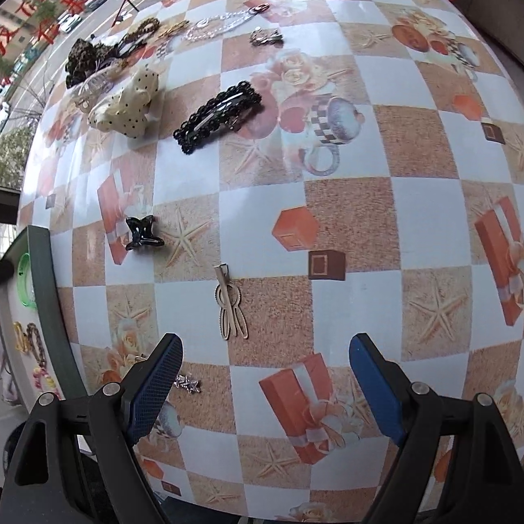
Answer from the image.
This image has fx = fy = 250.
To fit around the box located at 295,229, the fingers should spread 3 centimetres.
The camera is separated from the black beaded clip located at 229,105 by 17 centimetres.
